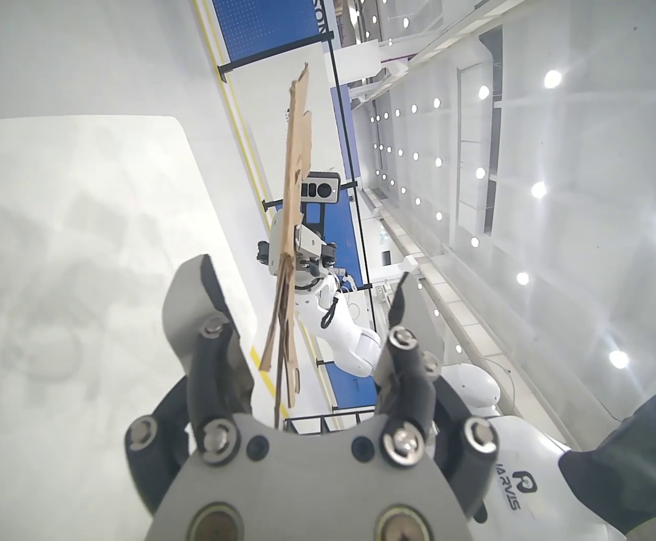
Prompt: Camera-to-pixel column 160, row 114 range? Measure in m. Just the number.
Response: 1.36

Prompt: What's the z-distance of pixel column 45, row 291 from the camera? Measure in m. Just the number.
Response: 0.21

Prompt: which of pixel column 417, row 33 and pixel column 281, row 7 does the camera see from farther away
Response: pixel column 417, row 33

Prompt: Is it pixel column 316, row 413 or pixel column 408, row 246 that's closer to the camera?
Response: pixel column 316, row 413

Prompt: Tell me how far into the scene pixel column 262, row 112 sits, measured from the camera. Measure in m. Just the number.
Response: 2.63

